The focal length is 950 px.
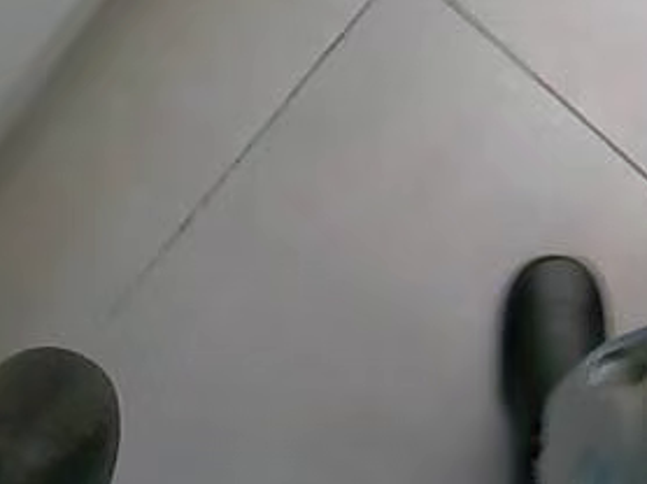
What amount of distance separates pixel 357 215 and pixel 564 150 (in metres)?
0.135

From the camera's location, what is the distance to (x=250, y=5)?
626 mm

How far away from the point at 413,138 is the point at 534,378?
169mm

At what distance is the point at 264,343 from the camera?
620 millimetres

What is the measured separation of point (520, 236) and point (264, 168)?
169 mm

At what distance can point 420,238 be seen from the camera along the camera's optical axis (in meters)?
0.609

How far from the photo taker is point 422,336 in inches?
23.88

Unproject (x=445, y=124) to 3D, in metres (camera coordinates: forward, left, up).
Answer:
(0.609, -0.077, 0.073)

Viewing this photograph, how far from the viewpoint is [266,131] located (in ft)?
2.048

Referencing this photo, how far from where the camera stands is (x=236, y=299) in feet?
2.047

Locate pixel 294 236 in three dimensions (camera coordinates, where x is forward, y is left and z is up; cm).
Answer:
(62.0, 1.8, 0.3)

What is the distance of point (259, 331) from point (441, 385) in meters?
0.123

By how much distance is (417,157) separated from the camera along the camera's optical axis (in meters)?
0.611

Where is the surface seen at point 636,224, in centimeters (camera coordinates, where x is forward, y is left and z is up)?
(59.1, -19.5, 1.1)

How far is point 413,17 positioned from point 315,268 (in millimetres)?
168

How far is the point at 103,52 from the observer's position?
0.636m

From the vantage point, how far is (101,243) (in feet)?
2.092

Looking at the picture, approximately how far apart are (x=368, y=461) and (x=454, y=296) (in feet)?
0.397
